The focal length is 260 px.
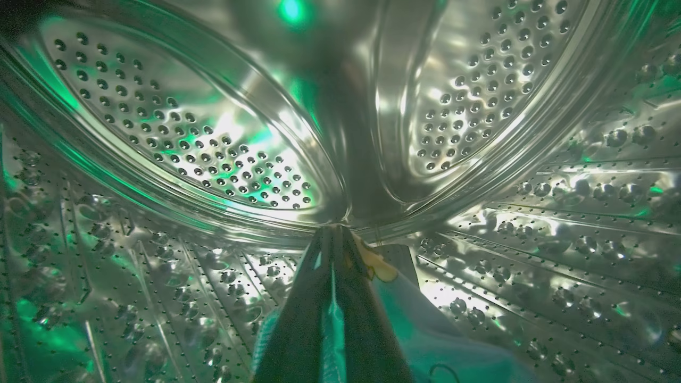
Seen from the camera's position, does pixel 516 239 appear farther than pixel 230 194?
No

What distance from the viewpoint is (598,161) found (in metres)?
0.190

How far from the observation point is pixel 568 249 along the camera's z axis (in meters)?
0.191

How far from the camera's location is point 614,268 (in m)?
0.163

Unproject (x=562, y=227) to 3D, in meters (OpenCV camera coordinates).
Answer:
(0.181, 0.034, 0.201)

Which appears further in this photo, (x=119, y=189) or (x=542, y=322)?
(x=119, y=189)

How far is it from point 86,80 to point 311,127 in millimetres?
207

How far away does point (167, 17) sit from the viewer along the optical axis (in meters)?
0.200

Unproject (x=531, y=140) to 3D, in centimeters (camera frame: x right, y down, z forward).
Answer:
(18.0, -4.2, 23.5)

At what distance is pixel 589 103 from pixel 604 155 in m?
0.044

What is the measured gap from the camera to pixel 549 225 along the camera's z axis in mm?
209

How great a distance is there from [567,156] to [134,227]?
402 millimetres

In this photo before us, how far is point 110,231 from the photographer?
0.232m

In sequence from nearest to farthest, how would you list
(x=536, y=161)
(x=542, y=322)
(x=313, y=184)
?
(x=542, y=322), (x=536, y=161), (x=313, y=184)

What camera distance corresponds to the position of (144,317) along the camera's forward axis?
209 mm

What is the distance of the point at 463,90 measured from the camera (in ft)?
0.749

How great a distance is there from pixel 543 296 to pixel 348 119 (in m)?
0.217

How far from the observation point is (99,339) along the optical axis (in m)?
0.182

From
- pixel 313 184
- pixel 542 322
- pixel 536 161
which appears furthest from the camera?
pixel 313 184

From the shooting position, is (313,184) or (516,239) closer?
(516,239)

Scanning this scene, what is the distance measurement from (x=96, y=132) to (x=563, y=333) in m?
0.429

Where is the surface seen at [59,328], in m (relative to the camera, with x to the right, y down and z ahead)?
(-0.195, 0.101, 0.169)
